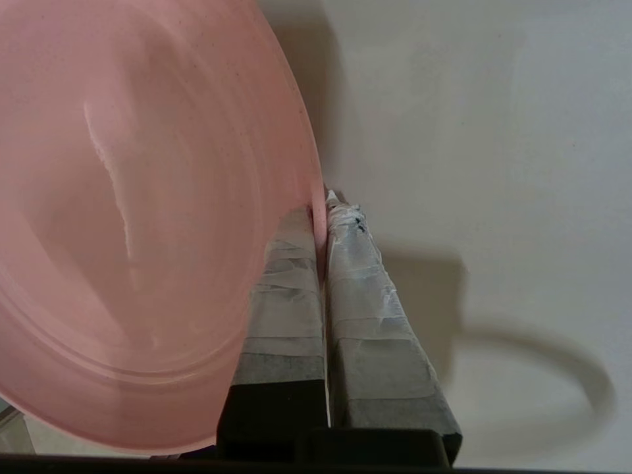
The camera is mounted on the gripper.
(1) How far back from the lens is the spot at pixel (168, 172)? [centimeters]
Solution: 19.7 cm, roughly.
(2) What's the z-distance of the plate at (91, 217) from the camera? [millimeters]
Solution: Approximately 209 mm.
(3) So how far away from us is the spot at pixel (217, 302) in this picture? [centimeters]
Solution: 19.5 cm.
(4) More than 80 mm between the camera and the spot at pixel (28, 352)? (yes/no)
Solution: yes
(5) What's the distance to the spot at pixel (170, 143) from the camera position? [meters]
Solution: 0.190 m from the camera.
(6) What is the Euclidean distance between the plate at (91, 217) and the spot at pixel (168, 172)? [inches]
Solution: I get 2.0 in.
